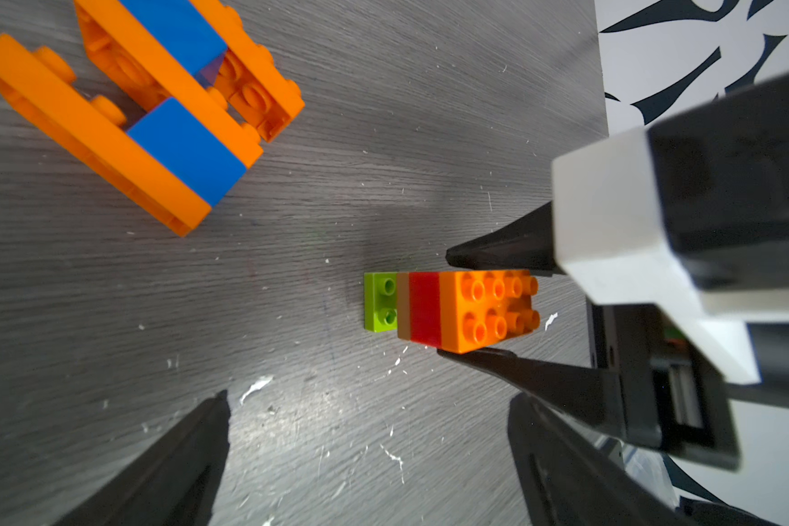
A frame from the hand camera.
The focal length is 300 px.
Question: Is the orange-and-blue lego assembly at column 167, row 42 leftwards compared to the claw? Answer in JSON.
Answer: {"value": true}

